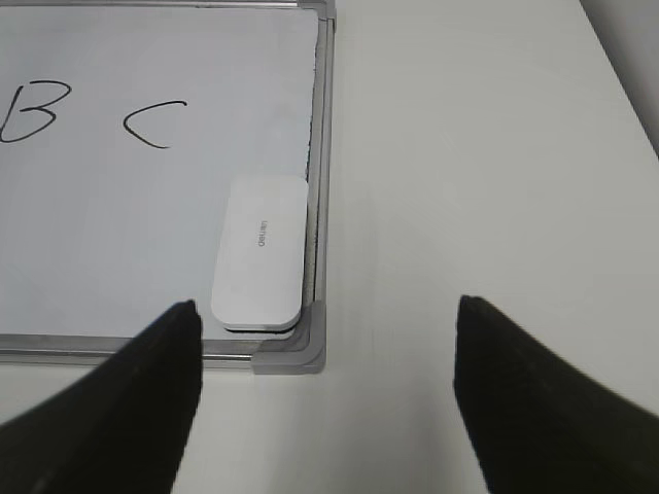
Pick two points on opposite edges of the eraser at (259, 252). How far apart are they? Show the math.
Physical size ≈ 6.2 cm
Edge pixels: (219, 249), (304, 256)
Size in pixels = √((304 - 219)² + (256 - 249)²) = 85 px
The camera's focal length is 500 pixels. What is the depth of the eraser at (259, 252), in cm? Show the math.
Distance from the camera = focal length × physical size / size in pixels = 500 × 6.2 / 85 = 36.5 cm
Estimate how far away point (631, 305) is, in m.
0.358
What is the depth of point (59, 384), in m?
0.332
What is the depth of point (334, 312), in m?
0.359
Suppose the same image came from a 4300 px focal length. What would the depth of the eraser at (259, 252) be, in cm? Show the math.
Distance from the camera = focal length × physical size / size in pixels = 4300 × 6.2 / 85 = 313.6 cm
